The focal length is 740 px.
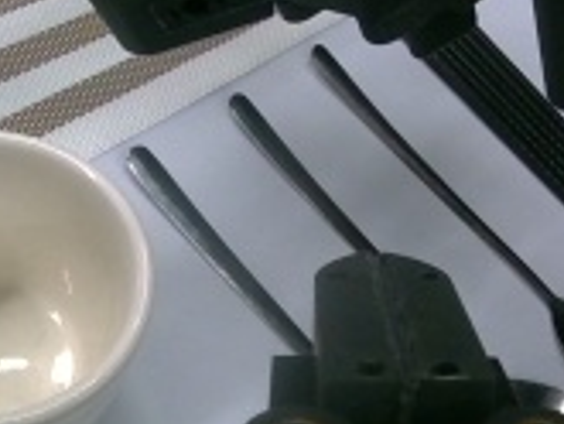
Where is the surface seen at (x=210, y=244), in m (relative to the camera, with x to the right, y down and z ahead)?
(-0.023, 0.011, 0.239)

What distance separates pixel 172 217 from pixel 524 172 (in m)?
0.152

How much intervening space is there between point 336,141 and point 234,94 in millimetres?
42

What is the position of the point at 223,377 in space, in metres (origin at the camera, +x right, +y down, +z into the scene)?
(-0.017, 0.050, 0.219)

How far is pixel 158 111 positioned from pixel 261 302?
0.076 meters

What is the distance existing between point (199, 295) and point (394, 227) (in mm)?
80

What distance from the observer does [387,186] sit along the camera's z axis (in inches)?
10.91

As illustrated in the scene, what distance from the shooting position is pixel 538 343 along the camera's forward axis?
0.265 m

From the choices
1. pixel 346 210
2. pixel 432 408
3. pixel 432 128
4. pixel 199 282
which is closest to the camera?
pixel 432 408

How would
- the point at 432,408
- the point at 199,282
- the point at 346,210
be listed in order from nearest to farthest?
the point at 432,408 → the point at 199,282 → the point at 346,210

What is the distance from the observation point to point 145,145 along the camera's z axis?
25.0cm

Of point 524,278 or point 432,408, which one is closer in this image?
point 432,408

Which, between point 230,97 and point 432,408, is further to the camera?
point 230,97

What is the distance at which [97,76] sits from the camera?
0.256 metres

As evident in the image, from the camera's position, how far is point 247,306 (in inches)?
9.19

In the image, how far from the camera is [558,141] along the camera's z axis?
0.316 metres

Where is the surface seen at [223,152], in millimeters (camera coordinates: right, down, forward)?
(-20, -20, 259)

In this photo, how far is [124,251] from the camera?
0.515 ft

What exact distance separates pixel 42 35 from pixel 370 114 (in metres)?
0.121

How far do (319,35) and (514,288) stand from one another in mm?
125

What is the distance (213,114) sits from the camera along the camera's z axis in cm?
26.5

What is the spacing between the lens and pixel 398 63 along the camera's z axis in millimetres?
310

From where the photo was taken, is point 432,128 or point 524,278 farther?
point 432,128
